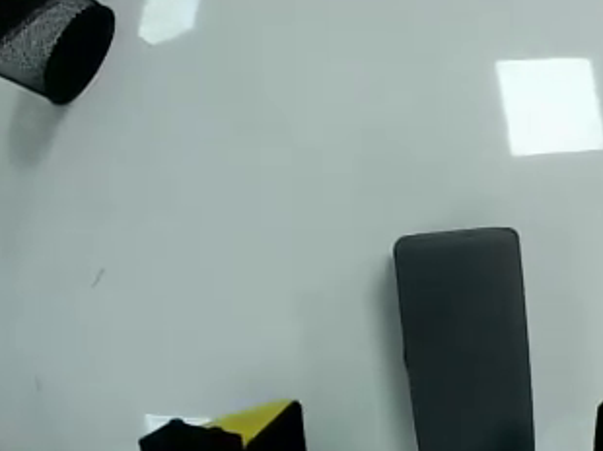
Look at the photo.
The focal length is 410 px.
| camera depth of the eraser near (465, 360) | 13 centimeters |
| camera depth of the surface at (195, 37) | 24 centimeters |
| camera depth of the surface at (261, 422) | 9 centimeters |
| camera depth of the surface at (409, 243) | 15 centimeters |
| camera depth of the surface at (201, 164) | 22 centimeters |
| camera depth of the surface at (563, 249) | 16 centimeters |
